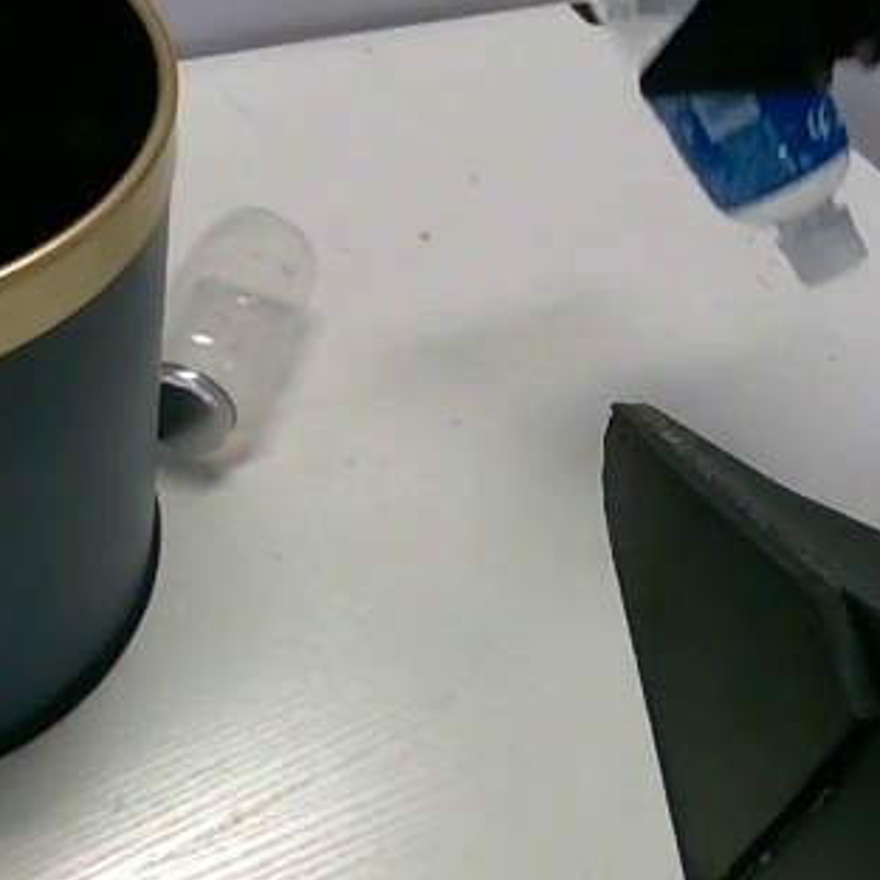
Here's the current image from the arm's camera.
Question: gripper aperture needed for the blue label?
A: 92 mm
B: 44 mm
Answer: B: 44 mm

Question: how long the blue label is?
A: 65 mm
B: 143 mm
Answer: A: 65 mm

Question: How far apart, point to point, are the blue label at 748,150 and the small bottle at 241,294?
A: 250 mm
B: 364 mm
Answer: A: 250 mm

Question: Please tell me whether the small bottle at 241,294 or the blue label is farther from the camera.
A: the blue label
B: the small bottle
Answer: B: the small bottle

